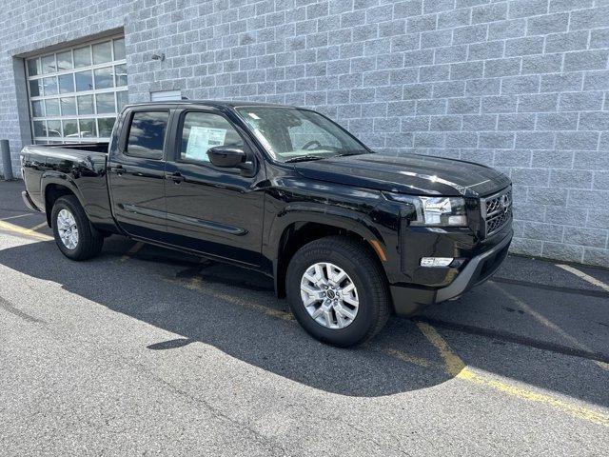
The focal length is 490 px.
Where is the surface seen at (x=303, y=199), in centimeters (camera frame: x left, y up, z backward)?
(1, 22, -366)

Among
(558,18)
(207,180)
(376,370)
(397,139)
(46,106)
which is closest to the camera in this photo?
(376,370)

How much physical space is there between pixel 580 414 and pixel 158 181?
3.87 m

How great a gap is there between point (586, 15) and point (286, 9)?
14.4 feet

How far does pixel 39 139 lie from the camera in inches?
585

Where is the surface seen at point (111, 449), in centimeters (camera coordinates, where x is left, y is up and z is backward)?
(99, -114, -250)

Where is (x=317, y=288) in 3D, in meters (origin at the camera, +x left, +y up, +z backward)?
(-0.10, -0.46, -3.70)

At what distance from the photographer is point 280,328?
4.01 m

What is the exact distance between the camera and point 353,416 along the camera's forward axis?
2.83 m

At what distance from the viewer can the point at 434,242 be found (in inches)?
127

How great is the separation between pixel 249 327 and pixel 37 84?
45.6 ft

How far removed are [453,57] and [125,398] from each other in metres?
5.64

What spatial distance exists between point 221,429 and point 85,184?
381cm

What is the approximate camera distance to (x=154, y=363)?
3.41 meters

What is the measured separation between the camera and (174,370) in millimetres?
3314

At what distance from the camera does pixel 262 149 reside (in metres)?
3.99

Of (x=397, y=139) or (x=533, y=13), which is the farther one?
(x=397, y=139)

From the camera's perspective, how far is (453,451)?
8.29 feet

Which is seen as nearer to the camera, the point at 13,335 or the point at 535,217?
the point at 13,335

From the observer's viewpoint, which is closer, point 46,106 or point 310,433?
point 310,433

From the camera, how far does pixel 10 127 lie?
14984 mm

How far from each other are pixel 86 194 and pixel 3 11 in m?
12.6

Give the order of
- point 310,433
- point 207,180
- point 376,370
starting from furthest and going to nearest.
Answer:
point 207,180 > point 376,370 > point 310,433
